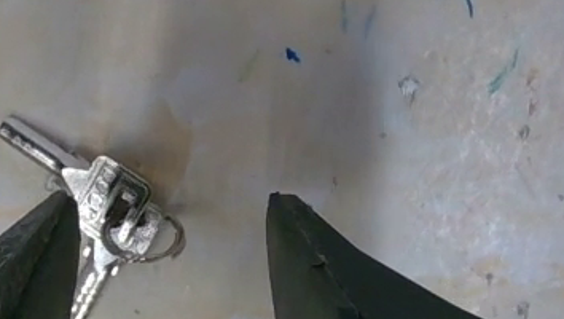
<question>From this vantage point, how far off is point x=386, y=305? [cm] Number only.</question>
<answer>8.9</answer>
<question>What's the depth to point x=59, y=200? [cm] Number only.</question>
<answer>13.3</answer>
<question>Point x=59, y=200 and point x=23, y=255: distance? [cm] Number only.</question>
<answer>3.3</answer>
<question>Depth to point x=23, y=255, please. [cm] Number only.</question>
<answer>10.1</answer>
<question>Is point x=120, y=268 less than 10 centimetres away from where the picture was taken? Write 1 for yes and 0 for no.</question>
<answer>0</answer>
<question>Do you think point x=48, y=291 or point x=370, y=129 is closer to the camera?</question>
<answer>point x=48, y=291</answer>
